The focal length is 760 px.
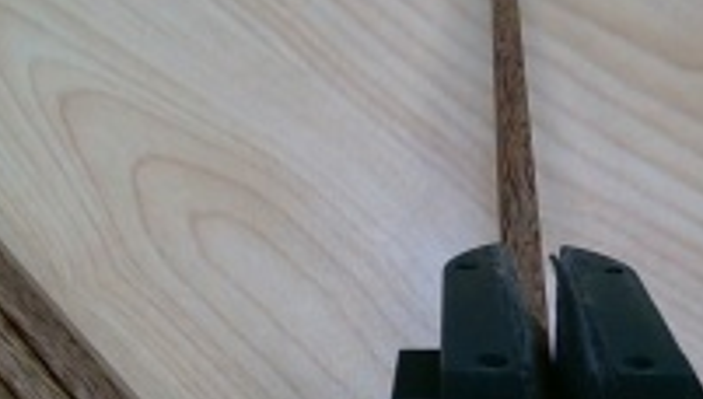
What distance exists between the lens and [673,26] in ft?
0.656

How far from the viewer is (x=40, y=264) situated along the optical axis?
6.49 inches

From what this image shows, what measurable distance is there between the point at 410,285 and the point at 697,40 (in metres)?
0.108

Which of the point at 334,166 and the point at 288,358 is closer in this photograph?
the point at 288,358

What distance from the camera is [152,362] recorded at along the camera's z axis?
14.8cm

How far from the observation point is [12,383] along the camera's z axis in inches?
5.74

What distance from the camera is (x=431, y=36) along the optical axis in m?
0.202

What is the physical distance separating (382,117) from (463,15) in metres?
0.043

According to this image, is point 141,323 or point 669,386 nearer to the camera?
point 669,386

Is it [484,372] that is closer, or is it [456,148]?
[484,372]

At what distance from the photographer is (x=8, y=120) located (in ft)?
0.629

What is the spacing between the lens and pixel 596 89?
0.187 m

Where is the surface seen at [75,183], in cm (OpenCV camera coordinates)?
(-5.9, -0.3, 17.8)

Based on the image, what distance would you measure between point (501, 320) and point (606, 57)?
12.7 cm

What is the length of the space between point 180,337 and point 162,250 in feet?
0.072

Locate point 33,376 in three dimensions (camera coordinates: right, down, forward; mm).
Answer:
(-57, 33, 146)

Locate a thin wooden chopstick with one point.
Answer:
(501, 96)

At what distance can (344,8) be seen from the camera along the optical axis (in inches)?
8.31
